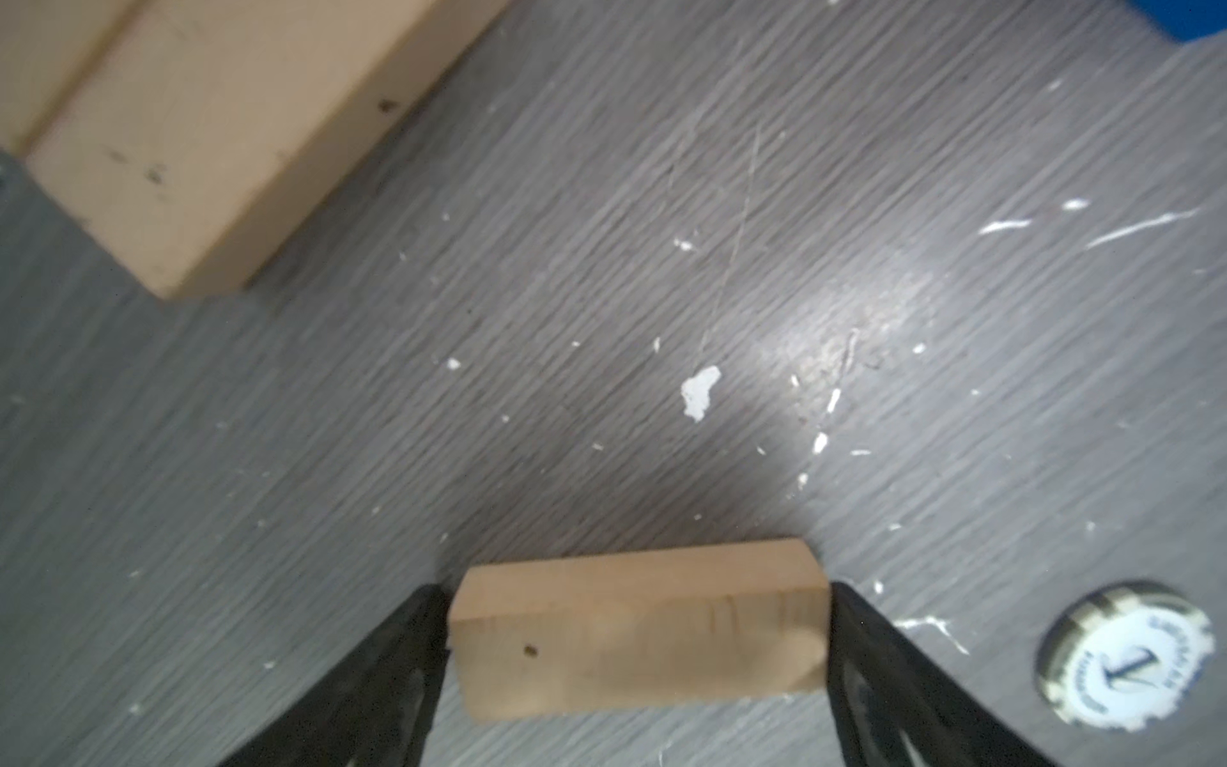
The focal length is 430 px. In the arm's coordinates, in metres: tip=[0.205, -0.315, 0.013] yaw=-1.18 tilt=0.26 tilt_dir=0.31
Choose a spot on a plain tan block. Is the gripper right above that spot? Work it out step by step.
Plain tan block: pixel (671, 627)
Spot straight below the gripper: (622, 615)
Error right in the picture ≈ 0.008 m
Error up in the picture ≈ 0.007 m (measured parallel to the ground, though from here the point appears below the landing spot)
Picture right, in the arm's axes = (cos(yaw), sin(yaw)) = (cos(-1.18), sin(-1.18)) = (0.381, -0.925)
Picture up, in the arm's axes = (-sin(yaw), cos(yaw)) = (0.925, 0.381)
Move = error right × picture right + error up × picture up = 0.008 × (0.381, -0.925) + 0.007 × (0.925, 0.381) = (0.010, -0.005) m
Target = tip + move = (0.205, -0.315) + (0.010, -0.005) = (0.215, -0.320) m
Distance to move = √(0.010² + (-0.005)²) = 0.011 m
Lined up (within 0.02 m)? 0.011 < 0.02, so yes
